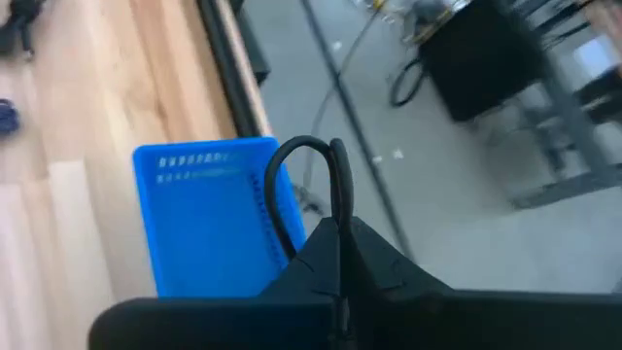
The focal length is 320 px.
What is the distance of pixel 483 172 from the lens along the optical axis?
6.932 ft

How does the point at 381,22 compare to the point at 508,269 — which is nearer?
the point at 508,269

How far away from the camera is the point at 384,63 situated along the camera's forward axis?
6.645 feet

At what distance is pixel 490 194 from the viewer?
81.21 inches

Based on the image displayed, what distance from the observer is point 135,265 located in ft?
0.792

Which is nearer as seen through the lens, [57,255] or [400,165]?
[57,255]

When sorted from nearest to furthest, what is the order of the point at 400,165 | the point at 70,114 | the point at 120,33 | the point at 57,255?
the point at 57,255 < the point at 70,114 < the point at 120,33 < the point at 400,165

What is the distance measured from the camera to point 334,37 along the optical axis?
6.154 ft

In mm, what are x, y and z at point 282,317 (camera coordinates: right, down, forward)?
(-3, 15, 34)

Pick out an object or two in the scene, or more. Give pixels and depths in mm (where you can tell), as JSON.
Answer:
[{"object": "black USB cable", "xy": [272, 190]}, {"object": "blue bin", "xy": [209, 224], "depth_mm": 276}]

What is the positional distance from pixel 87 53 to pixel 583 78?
3968 millimetres

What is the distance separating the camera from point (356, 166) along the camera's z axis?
1.577 meters

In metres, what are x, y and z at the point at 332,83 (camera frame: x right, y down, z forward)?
(0.132, -0.510, 1.719)

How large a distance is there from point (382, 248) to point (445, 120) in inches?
89.46

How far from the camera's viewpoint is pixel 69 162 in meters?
0.244

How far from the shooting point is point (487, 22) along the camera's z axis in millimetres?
1804

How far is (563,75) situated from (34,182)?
2.488 metres

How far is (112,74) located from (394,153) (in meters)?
1.604
